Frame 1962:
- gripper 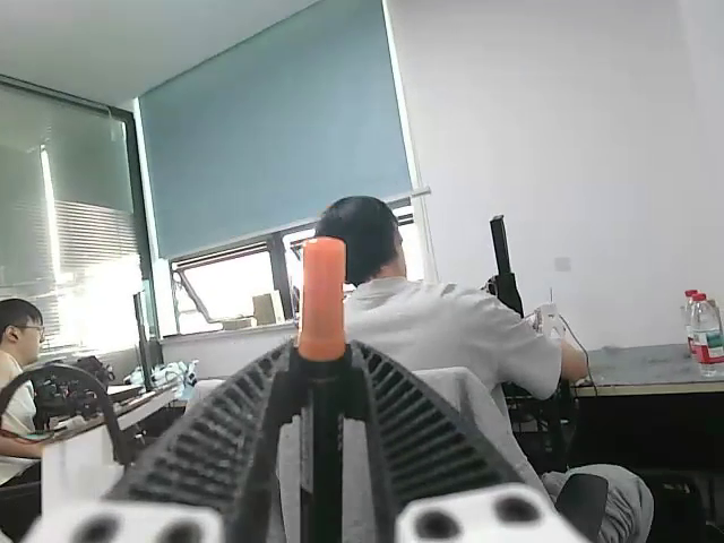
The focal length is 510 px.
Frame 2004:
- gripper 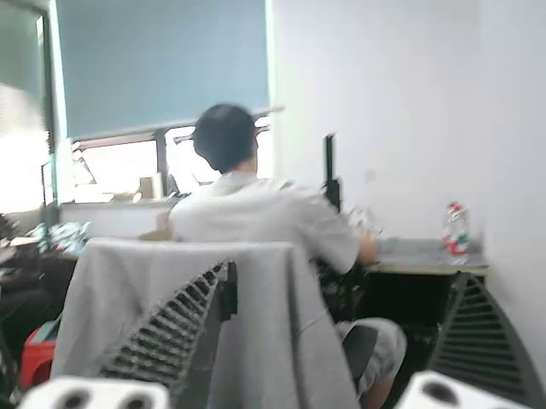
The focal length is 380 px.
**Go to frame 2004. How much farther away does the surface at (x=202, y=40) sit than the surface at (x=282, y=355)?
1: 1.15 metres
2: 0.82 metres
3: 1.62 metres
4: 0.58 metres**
3

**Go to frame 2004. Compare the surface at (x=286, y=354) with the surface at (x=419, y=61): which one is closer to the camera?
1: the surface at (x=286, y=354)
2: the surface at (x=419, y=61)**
1

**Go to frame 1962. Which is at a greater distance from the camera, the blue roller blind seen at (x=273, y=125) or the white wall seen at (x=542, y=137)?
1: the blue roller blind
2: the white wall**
1

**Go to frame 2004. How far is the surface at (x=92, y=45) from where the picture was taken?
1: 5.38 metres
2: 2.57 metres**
2

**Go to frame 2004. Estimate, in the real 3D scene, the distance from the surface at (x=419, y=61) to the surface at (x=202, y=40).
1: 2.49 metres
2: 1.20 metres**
2

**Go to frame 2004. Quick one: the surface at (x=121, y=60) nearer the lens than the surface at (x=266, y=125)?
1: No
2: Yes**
1

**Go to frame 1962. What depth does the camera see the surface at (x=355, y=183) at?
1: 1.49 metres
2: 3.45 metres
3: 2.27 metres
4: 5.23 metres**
3

